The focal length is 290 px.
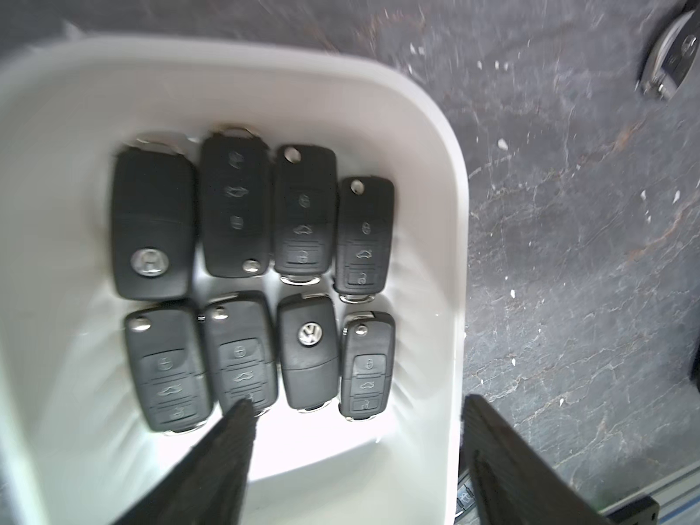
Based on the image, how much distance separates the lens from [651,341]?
29.0 centimetres

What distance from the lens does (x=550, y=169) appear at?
0.210 metres

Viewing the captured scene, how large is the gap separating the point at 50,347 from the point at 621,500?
1.710 ft

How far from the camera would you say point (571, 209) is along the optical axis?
0.735 ft

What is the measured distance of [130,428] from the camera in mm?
147

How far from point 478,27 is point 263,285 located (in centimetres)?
19.2

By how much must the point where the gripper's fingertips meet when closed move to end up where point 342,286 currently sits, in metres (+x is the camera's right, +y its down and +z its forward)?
(-0.007, -0.035, 0.067)

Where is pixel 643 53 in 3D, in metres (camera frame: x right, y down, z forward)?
(0.226, -0.151, 0.213)

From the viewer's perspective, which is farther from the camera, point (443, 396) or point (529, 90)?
point (529, 90)

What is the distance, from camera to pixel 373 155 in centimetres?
15.7

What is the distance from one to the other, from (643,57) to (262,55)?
0.974 feet

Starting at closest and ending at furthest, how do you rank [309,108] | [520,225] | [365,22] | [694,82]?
1. [309,108]
2. [365,22]
3. [520,225]
4. [694,82]

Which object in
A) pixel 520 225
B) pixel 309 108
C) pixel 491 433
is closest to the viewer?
pixel 491 433

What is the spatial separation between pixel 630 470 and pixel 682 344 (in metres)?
0.142

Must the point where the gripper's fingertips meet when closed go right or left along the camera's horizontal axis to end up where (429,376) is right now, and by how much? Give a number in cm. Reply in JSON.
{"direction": "right", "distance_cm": 3.9}

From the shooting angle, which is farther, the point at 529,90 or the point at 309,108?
the point at 529,90

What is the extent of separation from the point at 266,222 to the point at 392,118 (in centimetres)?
7.3

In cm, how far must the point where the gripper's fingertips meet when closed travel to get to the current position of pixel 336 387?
8.3

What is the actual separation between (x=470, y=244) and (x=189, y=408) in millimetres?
191

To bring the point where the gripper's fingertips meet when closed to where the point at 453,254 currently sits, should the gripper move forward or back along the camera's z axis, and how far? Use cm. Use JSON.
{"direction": "forward", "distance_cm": 2.9}

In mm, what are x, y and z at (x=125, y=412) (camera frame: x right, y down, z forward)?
(-105, 66, 145)

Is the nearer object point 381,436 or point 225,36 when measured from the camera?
point 225,36

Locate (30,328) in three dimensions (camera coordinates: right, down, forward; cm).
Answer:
(-10.3, 2.0, 9.9)

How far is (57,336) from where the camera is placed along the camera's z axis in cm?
10.9

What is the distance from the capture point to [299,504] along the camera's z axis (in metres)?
0.194

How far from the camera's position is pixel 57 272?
4.32 inches

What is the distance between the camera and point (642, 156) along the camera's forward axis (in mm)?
235
